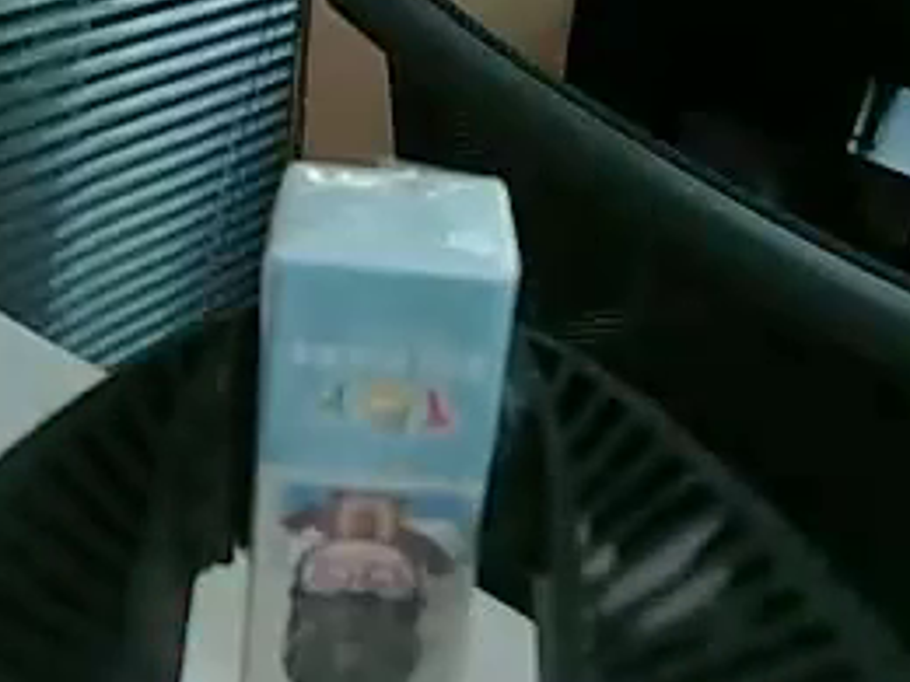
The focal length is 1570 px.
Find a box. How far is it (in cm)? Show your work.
Position in the image: (393, 264)
Edge pixels: (255, 542), (475, 555)
Span in pixels = sqrt((475 - 255)^2 + (555 - 542)^2) = 220 px
True span ≈ 1.8 cm
Distance from the camera = focal length * true span / span in pixels = 1570 * 1.8 / 220 = 12.8 cm
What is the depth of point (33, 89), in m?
1.056
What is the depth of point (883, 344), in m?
0.463
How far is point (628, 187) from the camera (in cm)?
49.0
